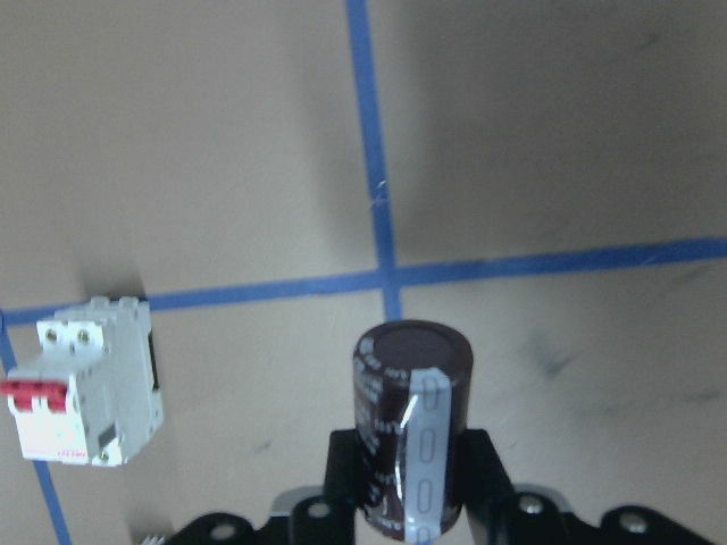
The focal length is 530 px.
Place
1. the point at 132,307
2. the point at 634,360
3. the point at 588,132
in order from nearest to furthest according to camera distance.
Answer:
the point at 588,132 < the point at 634,360 < the point at 132,307

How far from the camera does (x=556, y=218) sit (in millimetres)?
235

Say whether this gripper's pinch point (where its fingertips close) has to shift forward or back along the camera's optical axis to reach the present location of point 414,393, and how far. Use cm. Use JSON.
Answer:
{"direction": "back", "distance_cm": 3.7}

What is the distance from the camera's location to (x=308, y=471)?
0.29 metres

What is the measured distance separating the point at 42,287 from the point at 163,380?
0.08m

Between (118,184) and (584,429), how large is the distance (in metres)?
0.26

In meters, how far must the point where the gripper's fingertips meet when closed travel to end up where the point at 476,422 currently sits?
0.11

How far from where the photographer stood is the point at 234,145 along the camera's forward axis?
25.3 centimetres

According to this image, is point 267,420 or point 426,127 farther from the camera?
point 267,420

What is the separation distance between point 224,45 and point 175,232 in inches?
3.71

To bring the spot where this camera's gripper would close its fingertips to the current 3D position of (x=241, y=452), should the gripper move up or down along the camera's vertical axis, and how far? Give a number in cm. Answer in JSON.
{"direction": "down", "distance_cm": 4.3}

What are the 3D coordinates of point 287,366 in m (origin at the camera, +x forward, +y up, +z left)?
(0.277, -0.050, 0.042)

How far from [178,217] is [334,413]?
0.13 meters

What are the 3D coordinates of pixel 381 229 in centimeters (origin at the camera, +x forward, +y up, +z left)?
(24.9, 2.0, -0.6)

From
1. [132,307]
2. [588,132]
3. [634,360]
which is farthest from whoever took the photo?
[132,307]

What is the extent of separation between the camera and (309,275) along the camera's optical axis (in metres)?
0.26

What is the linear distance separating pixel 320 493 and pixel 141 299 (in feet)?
0.66

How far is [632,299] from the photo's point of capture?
0.784 feet

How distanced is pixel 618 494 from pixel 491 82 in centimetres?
21.1

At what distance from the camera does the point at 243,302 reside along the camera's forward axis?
0.27 m

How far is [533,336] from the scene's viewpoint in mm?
250

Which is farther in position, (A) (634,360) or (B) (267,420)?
(B) (267,420)

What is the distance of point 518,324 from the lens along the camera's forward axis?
0.818 feet

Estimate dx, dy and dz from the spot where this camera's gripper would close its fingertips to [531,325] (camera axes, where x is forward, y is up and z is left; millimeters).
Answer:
(88, 33, -65)

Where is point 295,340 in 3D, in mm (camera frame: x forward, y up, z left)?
(273, -36, 38)

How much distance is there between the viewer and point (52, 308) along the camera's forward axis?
0.29 m

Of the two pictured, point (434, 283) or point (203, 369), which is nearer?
point (434, 283)
